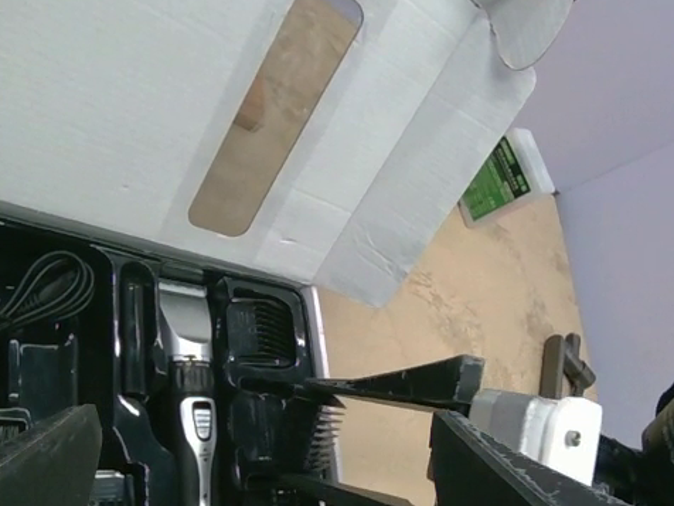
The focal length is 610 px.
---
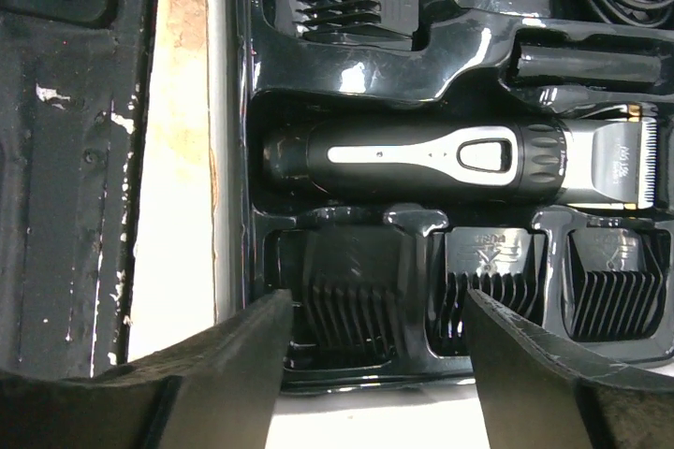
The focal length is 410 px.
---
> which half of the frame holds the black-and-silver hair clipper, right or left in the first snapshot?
left
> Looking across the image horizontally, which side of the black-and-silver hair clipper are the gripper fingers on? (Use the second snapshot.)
left
